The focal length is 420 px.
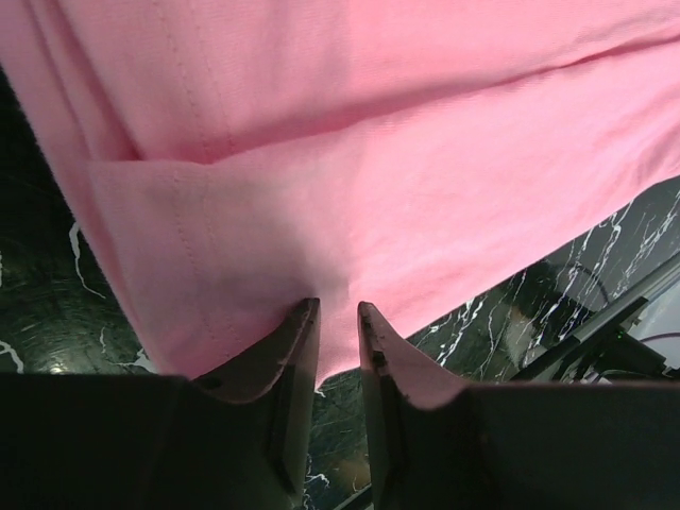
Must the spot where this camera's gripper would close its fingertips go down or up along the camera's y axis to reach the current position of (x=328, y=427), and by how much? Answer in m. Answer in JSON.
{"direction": "down", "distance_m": 0.069}

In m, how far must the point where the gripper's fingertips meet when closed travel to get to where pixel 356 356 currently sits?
0.036

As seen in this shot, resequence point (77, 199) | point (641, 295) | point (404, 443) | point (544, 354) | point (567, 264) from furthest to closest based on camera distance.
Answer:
point (641, 295) > point (544, 354) > point (567, 264) > point (77, 199) > point (404, 443)

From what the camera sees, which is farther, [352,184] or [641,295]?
[641,295]

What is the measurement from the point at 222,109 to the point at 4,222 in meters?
0.049

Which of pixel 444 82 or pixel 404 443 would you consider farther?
pixel 444 82

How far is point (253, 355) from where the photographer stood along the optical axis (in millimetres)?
93

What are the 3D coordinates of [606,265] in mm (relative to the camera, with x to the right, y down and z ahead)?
(238, 6, 369)

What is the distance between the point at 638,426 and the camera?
0.031 metres

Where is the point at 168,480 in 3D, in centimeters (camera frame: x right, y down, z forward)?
(-1.5, 1.9, 3.5)

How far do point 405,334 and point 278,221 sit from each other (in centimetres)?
9.7

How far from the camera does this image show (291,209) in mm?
114

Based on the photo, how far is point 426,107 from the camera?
0.413 ft

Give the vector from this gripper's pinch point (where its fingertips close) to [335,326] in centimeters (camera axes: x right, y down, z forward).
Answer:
(-0.1, 0.7, 0.9)

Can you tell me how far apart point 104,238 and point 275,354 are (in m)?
0.047

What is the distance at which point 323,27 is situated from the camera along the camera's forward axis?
95mm

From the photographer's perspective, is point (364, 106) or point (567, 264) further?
point (567, 264)

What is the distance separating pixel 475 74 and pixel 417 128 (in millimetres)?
30

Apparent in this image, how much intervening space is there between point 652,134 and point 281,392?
27.4cm

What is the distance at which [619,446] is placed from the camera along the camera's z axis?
0.030 metres

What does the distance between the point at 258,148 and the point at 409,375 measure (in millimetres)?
63

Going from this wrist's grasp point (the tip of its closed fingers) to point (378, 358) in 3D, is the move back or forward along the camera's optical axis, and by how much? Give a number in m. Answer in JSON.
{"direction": "back", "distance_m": 0.055}

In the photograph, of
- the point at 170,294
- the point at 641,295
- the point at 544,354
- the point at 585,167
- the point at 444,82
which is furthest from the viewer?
the point at 641,295

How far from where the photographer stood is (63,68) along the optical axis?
72 millimetres

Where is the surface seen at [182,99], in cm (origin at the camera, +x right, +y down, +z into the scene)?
(-3.3, -3.3, 8.4)

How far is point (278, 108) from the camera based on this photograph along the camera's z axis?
0.099 m

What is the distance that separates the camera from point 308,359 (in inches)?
4.94
